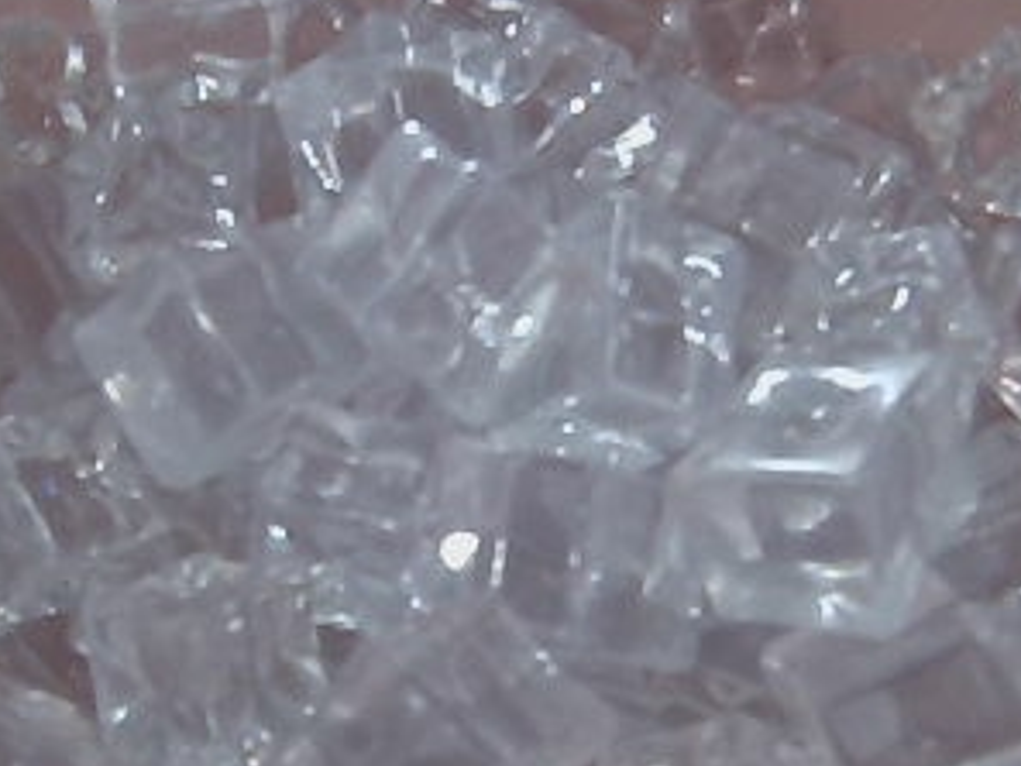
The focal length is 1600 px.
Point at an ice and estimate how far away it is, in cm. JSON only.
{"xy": [201, 650], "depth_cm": 16.2}
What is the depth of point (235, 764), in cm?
15.7
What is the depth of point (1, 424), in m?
0.173
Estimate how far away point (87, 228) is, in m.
0.196
